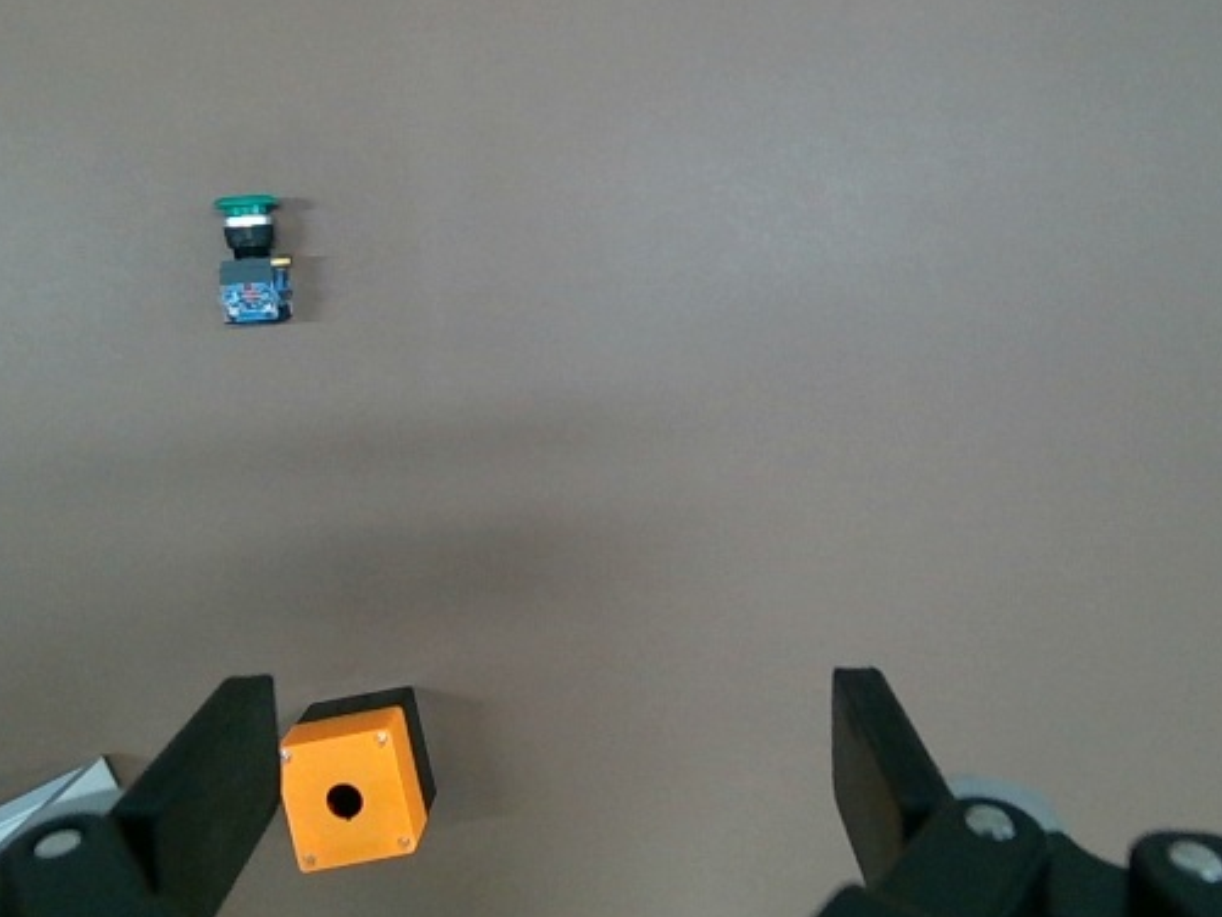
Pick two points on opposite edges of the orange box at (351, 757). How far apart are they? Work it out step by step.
Real size: about 9.5 cm
Edges: (341, 701), (370, 859)
Apparent size = sqrt((370 - 341)^2 + (859 - 701)^2) = 161 px
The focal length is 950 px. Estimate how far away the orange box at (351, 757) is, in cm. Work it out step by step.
Distance from the camera = focal length * real size / apparent size = 950 * 9.5 / 161 = 56.1 cm
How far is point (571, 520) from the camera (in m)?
0.611
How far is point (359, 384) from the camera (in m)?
0.607
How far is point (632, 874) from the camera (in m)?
0.624
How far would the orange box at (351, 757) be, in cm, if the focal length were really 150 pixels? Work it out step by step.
Distance from the camera = focal length * real size / apparent size = 150 * 9.5 / 161 = 8.9 cm
